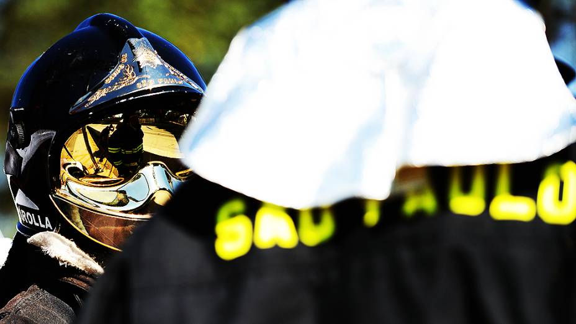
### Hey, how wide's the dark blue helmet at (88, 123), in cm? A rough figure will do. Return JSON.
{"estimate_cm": 23}

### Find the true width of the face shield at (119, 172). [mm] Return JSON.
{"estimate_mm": 184}

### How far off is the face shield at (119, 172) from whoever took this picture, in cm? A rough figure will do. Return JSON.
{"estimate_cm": 129}

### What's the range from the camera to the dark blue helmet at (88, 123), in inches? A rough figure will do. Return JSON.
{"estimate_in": 51}

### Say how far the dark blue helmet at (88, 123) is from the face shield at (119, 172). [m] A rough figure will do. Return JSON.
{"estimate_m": 0.07}

